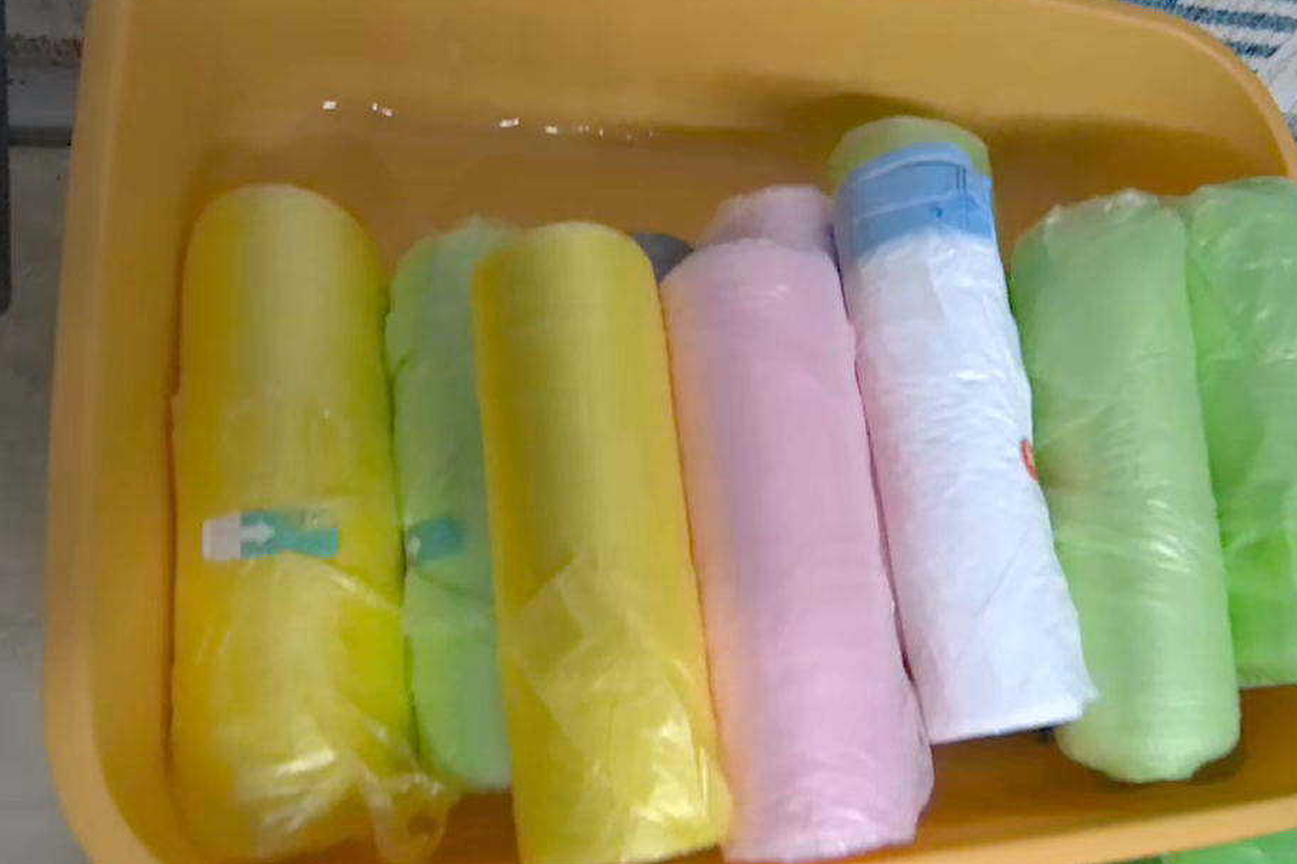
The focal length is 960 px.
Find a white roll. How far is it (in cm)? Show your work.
Position in the image: (949, 451)
Edge pixels: (888, 119), (1012, 732)
Size in the image = sqrt((1012 - 888)^2 + (732 - 119)^2) = 625 px
Real size: about 15.2 cm
Depth = focal length * real size / size in the image = 960 * 15.2 / 625 = 23.3 cm
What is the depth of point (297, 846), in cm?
20.4
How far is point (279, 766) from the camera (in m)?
0.204
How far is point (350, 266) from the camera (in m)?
0.245
